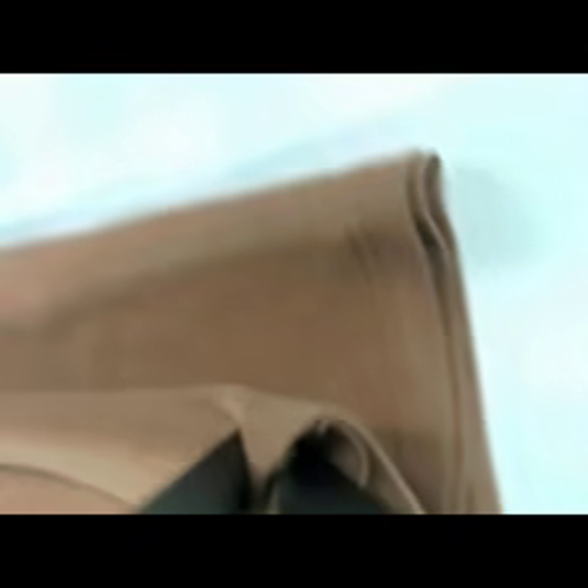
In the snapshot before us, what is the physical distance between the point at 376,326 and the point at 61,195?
161mm

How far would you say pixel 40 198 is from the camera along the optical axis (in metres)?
0.283

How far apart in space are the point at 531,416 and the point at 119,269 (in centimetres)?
16.1

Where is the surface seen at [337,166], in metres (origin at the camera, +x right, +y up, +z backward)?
(0.027, 0.053, -0.200)

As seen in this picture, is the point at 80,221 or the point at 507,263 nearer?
the point at 507,263

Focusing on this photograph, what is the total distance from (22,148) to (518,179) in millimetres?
216

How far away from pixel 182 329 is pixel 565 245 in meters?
0.136

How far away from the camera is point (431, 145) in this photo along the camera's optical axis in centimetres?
18.2

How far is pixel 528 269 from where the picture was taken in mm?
178

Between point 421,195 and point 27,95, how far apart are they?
0.604 ft

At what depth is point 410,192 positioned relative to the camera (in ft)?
0.611

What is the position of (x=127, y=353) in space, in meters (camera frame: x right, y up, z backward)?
(-0.053, -0.011, -0.250)

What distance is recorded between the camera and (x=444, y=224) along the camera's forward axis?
18.5 cm

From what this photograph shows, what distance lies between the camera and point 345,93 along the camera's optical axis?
0.192 meters

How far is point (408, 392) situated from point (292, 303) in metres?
0.050

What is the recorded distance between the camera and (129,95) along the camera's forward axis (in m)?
0.238

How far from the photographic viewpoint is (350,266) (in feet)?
0.667

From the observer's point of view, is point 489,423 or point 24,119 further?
point 24,119

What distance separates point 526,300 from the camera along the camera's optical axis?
0.181 m

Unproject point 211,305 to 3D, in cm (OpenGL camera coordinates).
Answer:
(-1.7, 0.8, -23.0)

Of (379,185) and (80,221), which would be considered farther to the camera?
(80,221)
